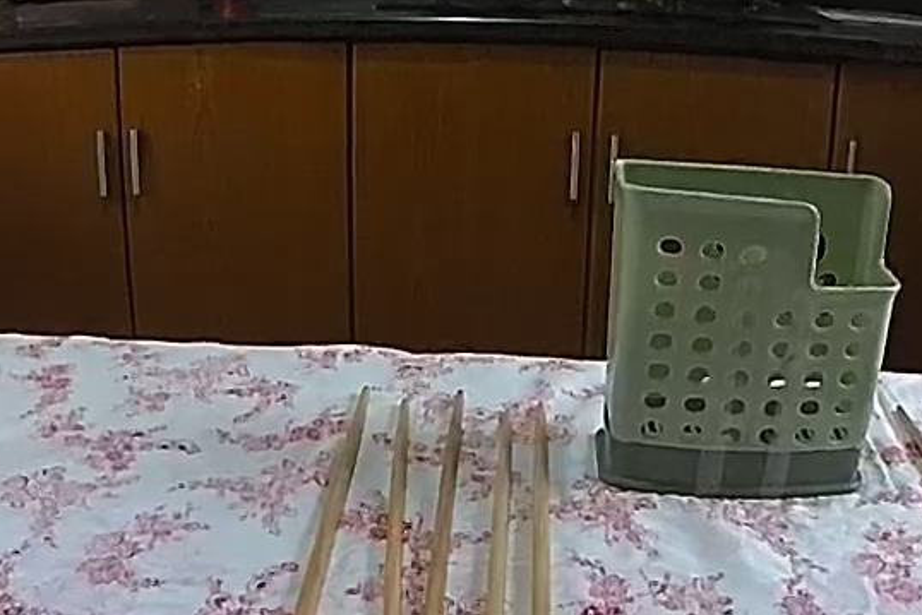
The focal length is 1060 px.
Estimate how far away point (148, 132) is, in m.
1.583
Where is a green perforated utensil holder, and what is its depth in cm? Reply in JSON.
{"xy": [754, 288], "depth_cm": 44.6}
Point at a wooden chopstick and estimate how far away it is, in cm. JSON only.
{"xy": [335, 489], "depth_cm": 47.2}
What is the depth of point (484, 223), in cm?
164.3
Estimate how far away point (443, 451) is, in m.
0.511
